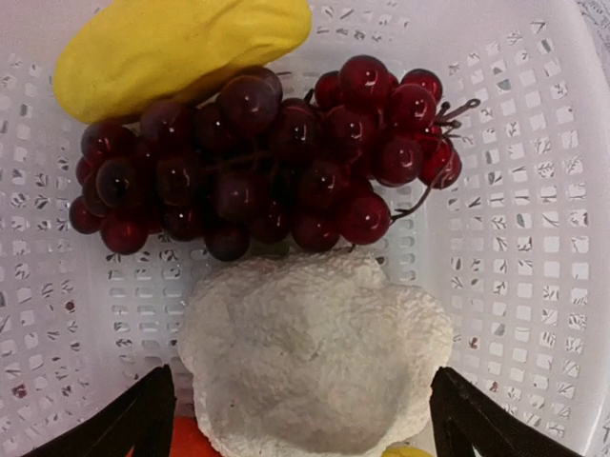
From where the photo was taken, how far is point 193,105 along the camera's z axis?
0.407ft

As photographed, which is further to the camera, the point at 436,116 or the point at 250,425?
the point at 436,116

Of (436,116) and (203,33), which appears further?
(436,116)

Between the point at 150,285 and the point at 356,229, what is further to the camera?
the point at 150,285

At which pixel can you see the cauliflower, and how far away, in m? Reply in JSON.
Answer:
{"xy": [315, 362], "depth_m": 0.097}

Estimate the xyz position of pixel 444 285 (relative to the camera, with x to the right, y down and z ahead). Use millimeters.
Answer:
(85, 36, 180)

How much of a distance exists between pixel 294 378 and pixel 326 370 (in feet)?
0.035

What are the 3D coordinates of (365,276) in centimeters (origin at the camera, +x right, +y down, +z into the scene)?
(2.4, 2.0, 12.0)

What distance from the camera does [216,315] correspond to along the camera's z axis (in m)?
0.113

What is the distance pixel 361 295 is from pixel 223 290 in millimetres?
51

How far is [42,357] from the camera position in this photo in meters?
0.148

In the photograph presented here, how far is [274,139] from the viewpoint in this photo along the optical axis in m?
0.110

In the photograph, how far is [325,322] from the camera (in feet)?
0.331

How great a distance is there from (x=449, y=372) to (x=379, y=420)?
0.101 ft

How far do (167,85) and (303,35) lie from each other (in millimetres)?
57

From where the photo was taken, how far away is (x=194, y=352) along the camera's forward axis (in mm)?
114

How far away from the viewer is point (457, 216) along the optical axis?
177 mm

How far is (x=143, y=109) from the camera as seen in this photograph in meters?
0.112

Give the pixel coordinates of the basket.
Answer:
(534, 238)
